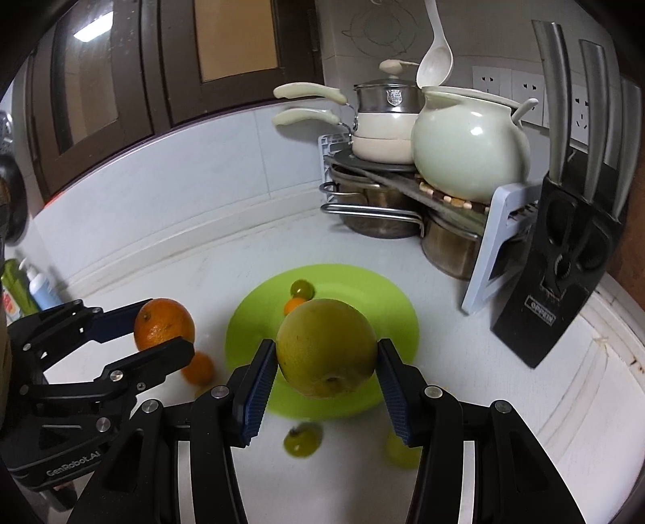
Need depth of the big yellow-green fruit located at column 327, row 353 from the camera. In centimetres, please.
approximately 9.8 cm
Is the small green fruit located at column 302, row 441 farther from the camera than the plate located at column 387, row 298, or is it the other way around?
the plate
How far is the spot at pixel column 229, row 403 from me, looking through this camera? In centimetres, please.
approximately 7.2 cm
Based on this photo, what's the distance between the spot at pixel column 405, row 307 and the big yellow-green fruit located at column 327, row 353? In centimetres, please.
approximately 20.4 cm
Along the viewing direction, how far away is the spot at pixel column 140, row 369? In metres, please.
approximately 0.085 m
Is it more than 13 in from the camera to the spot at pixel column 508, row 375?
nope
